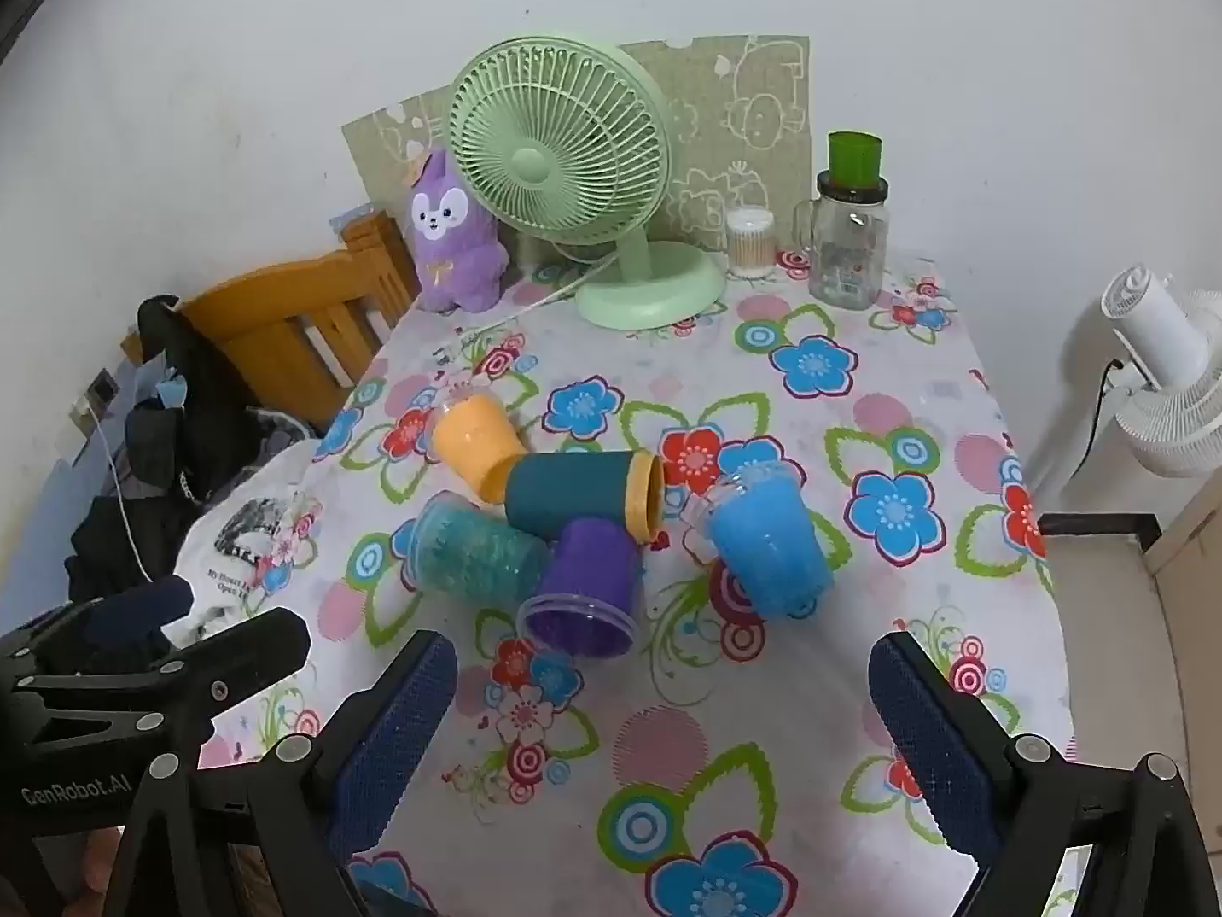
When shrinking the frame from the left edge only, which survives the crop longest, the purple cup at x=585, y=590 or the blue cup at x=769, y=543?
Answer: the blue cup
From the camera's view, to catch the purple cup at x=585, y=590 before it topples sideways into the blue cup at x=769, y=543, put the support on its right or left side?
Answer: right
Pushing a blind up over this picture from the bottom, which disappears first: the orange cup at x=479, y=446 or the purple cup at x=585, y=590?
Answer: the purple cup
